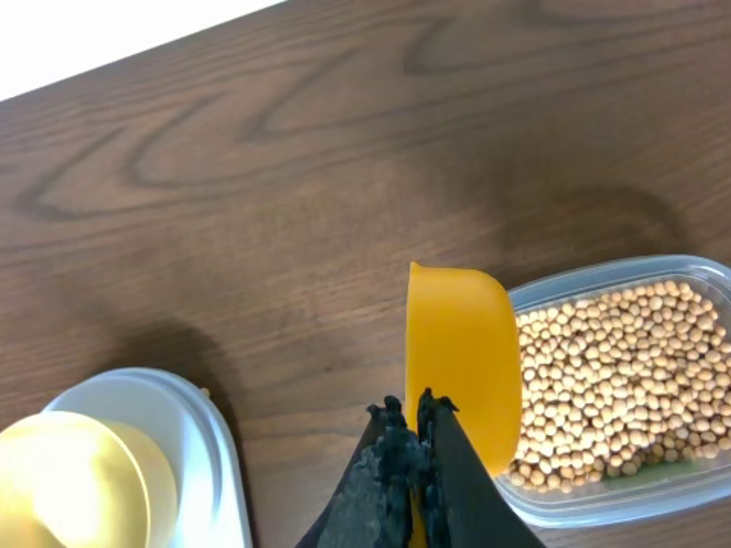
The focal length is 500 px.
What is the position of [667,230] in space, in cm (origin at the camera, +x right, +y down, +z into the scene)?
(20.2, -2.9, 31.4)

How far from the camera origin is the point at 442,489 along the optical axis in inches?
2.60

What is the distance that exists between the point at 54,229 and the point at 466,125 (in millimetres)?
336

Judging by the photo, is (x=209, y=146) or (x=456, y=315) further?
(x=209, y=146)

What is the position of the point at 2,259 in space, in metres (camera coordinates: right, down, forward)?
(-0.292, -0.012, 0.416)

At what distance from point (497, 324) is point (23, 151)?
464 mm

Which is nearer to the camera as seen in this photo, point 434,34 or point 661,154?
point 661,154

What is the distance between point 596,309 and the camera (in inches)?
10.43

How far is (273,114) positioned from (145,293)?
168 millimetres

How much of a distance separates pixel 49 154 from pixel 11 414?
20.9cm

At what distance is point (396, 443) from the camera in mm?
79

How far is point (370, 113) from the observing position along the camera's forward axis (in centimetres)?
37.6

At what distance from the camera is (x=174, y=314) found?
375 mm

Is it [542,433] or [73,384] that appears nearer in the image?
[542,433]

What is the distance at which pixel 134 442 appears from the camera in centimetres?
28.4

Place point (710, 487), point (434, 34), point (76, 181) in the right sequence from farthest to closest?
point (76, 181) → point (434, 34) → point (710, 487)

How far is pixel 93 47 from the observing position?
415 millimetres

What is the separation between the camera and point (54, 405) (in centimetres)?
34.1

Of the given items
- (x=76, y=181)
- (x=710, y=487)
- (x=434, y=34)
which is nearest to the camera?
(x=710, y=487)

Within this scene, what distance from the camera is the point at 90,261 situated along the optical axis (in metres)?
0.398

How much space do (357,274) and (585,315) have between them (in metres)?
0.156

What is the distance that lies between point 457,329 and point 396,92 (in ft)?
0.992

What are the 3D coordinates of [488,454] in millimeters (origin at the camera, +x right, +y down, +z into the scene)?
(26, 38, 103)
